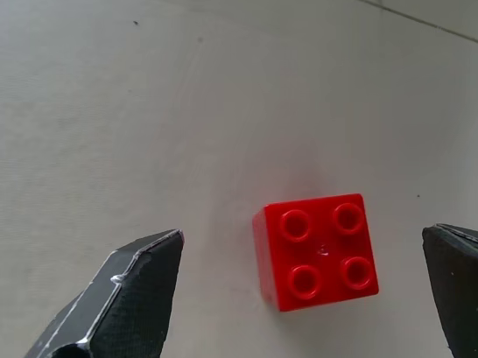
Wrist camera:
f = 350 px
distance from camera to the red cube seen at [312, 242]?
Roughly 10.4 centimeters.
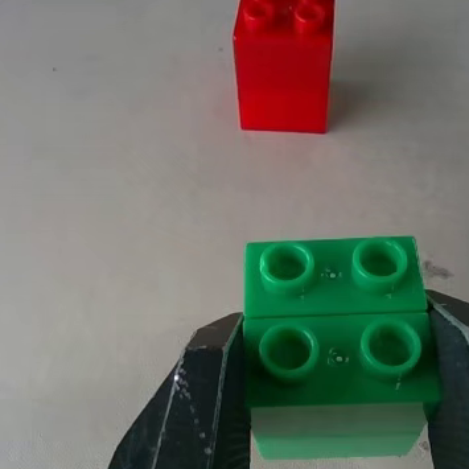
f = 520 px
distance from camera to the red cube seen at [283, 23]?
Roughly 15.8 centimeters.
